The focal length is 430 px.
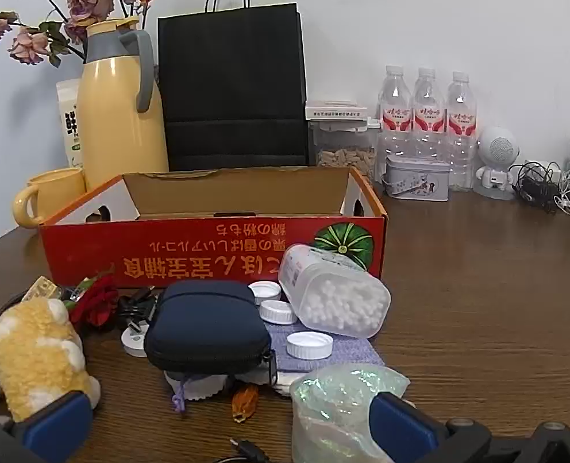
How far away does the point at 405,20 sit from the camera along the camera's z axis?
2.377 ft

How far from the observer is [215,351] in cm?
21.5

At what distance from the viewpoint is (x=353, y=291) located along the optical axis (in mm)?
295

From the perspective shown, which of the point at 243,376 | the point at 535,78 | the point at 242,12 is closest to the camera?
the point at 243,376

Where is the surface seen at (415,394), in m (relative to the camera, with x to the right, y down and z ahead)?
(0.086, 0.101, 0.252)

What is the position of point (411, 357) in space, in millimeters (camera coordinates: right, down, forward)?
(93, 88, 290)

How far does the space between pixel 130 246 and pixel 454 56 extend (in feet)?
2.269

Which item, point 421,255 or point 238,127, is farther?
point 238,127

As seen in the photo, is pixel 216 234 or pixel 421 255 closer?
pixel 216 234

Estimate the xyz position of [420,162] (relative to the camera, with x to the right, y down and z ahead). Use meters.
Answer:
(0.228, -0.119, 0.689)

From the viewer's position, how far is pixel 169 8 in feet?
2.503

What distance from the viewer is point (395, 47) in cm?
74.6

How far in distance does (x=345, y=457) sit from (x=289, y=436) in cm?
5.7

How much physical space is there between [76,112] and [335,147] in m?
0.421

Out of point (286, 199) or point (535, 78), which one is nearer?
point (286, 199)

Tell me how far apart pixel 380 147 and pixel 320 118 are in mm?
155

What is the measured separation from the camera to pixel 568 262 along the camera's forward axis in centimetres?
46.3

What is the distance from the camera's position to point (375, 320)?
29.6cm

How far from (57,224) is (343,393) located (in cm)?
32.0

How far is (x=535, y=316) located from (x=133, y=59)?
620mm

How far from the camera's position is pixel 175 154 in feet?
2.453

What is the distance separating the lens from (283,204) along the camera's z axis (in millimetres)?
594

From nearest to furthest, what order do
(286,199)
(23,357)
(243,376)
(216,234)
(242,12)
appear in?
(23,357) → (243,376) → (216,234) → (286,199) → (242,12)
